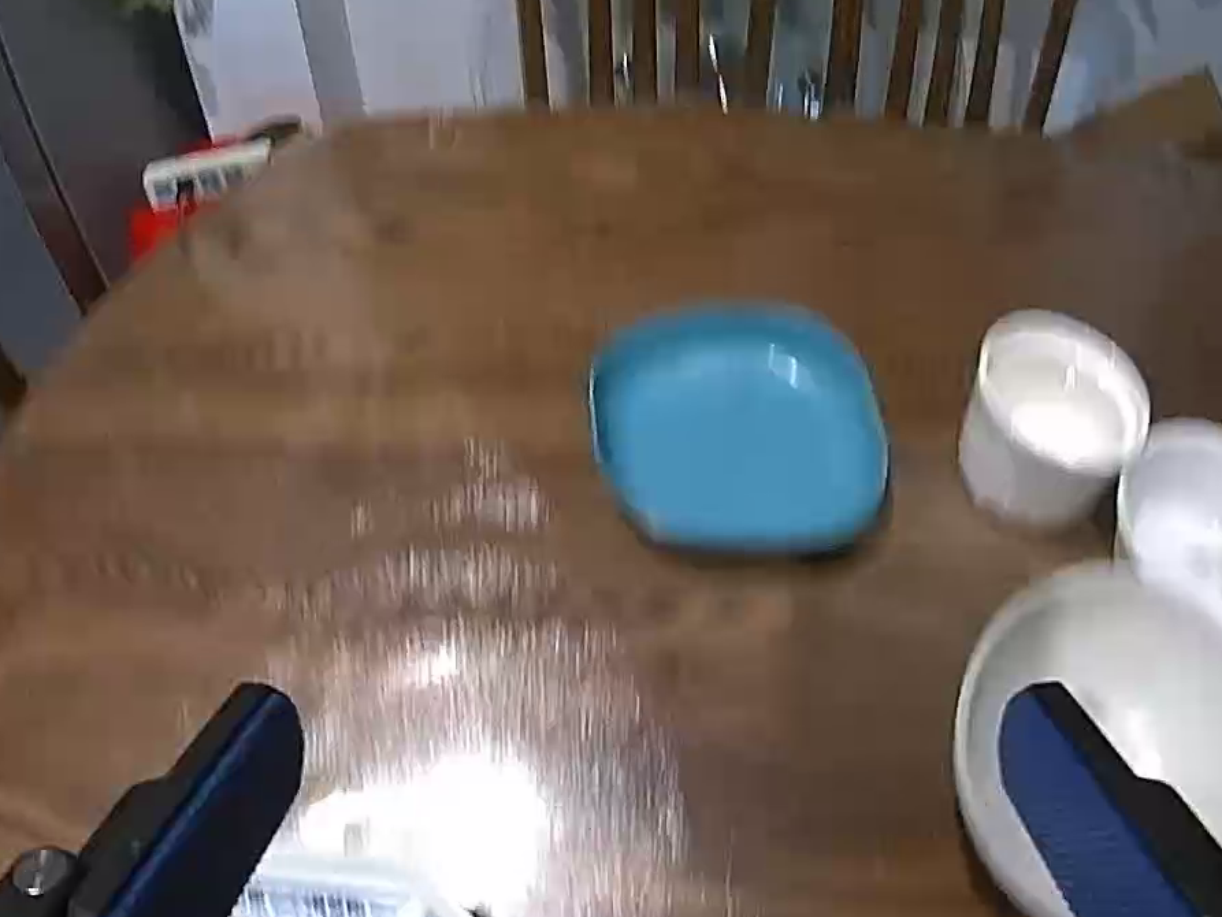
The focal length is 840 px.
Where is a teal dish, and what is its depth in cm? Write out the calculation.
Location: (736, 426)
Edge pixels: (591, 430), (884, 430)
Apparent size = 884 - 591 = 293 px
Real size ≈ 12.6 cm
Distance from the camera = focal length * real size / apparent size = 840 * 12.6 / 293 = 36.1 cm
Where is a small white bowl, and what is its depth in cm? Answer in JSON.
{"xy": [1055, 419], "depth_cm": 34.3}
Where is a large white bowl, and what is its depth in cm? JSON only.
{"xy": [1185, 704], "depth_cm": 26.6}
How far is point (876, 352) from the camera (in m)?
0.411
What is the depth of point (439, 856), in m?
0.261
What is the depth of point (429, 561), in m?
0.335
